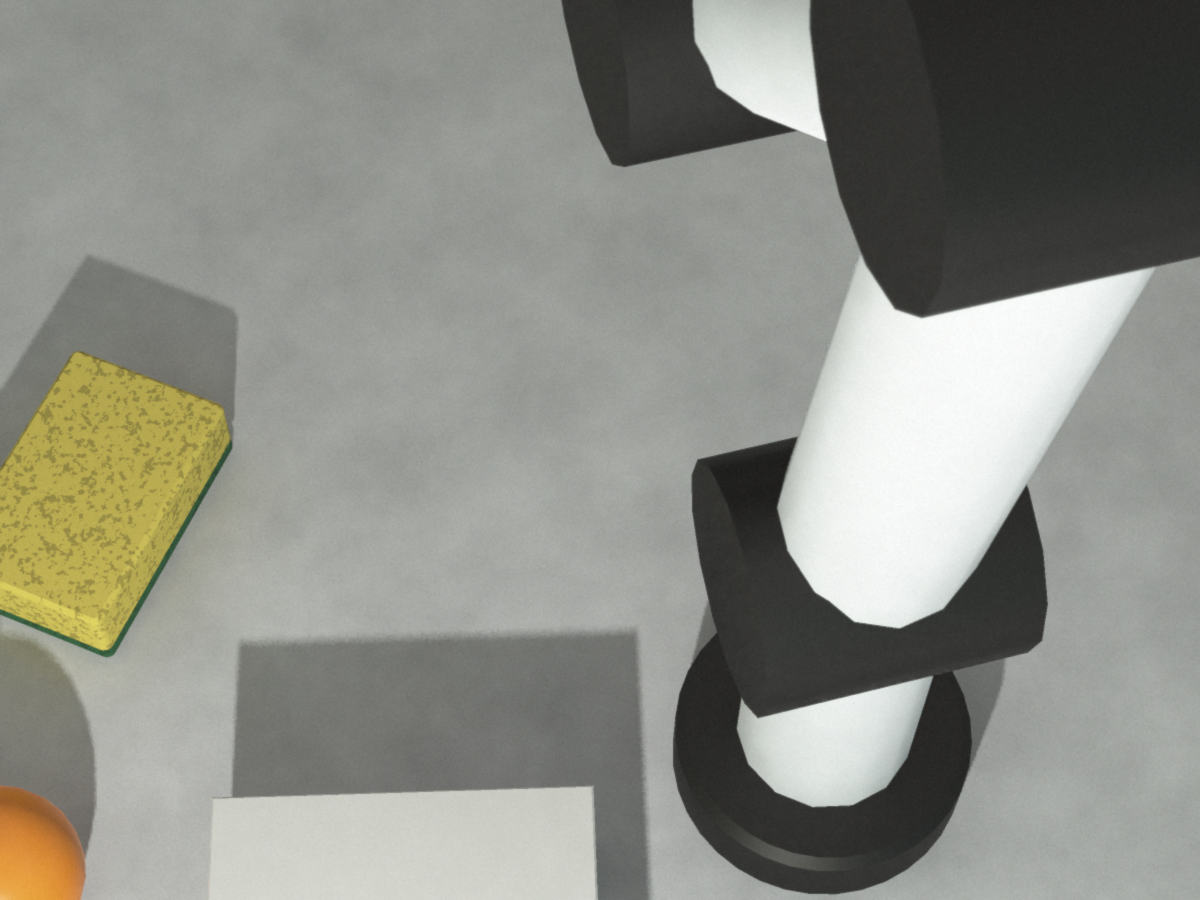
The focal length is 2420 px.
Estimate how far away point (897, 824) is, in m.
0.931
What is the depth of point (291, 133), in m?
1.133
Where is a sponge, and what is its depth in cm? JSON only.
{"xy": [101, 498], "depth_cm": 99.8}
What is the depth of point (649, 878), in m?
0.956
